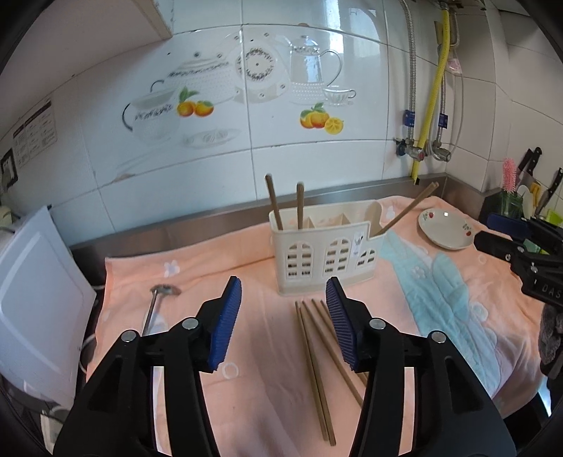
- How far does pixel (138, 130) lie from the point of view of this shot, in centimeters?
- 29.2 centimeters
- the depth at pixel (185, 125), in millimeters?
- 322 millimeters
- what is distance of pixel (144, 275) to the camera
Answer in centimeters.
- 39.2 centimeters
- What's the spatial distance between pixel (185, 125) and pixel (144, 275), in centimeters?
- 31.9 centimeters
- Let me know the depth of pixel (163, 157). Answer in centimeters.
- 33.6 centimeters
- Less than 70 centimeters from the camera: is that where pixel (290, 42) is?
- yes
